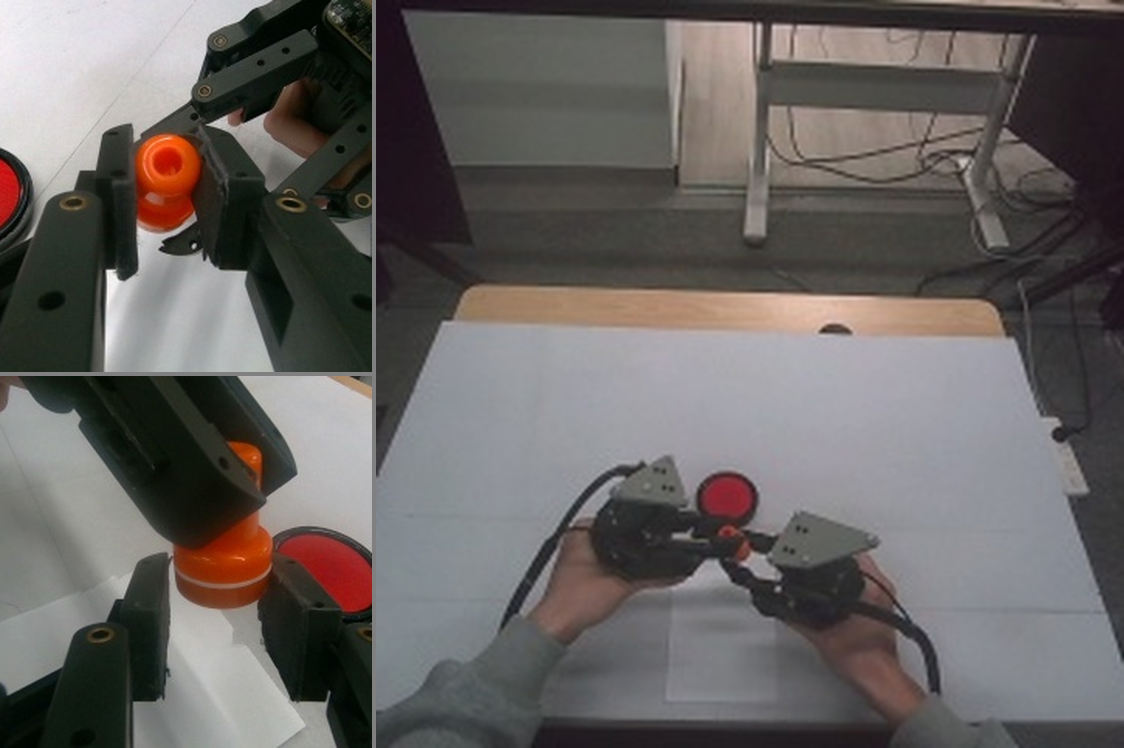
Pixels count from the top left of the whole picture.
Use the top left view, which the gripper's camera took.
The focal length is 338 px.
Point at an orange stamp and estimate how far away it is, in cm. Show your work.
Position in the image: (166, 164)
Opposite edges: (168, 133), (168, 230)
Apparent span = 230 - 133 = 97 px
Physical span ~ 3.0 cm
Depth = focal length * physical span / apparent span = 338 * 3.0 / 97 = 10.5 cm
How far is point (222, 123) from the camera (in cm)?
25.7
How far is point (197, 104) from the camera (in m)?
0.131
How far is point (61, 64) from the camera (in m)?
0.258
